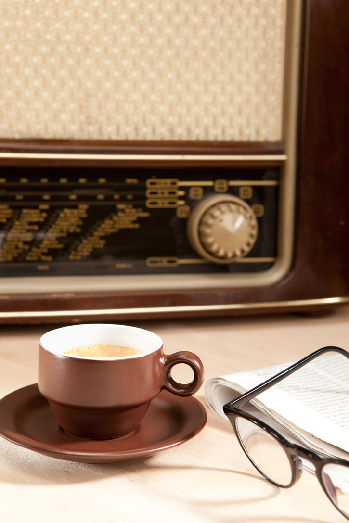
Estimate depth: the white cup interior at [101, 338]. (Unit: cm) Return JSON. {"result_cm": 44.7}
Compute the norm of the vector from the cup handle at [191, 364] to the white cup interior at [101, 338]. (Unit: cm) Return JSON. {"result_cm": 5.4}
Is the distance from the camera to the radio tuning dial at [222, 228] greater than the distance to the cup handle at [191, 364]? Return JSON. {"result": true}
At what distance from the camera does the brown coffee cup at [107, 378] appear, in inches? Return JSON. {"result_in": 15.5}
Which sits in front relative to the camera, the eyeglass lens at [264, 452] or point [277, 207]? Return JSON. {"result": "eyeglass lens at [264, 452]"}
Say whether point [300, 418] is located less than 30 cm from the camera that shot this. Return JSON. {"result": false}
